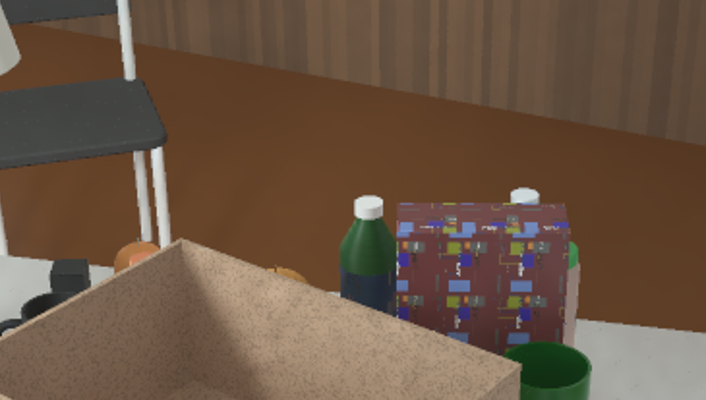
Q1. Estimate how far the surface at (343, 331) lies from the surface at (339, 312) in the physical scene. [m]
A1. about 0.02 m

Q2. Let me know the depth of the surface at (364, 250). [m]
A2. about 1.42 m

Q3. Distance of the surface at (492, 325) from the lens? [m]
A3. about 1.31 m

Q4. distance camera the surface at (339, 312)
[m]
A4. about 1.26 m

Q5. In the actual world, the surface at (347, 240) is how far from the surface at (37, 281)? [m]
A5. about 0.44 m

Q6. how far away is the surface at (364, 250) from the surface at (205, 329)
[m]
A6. about 0.19 m

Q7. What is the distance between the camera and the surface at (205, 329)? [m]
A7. about 1.40 m

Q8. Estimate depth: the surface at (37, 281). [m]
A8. about 1.65 m

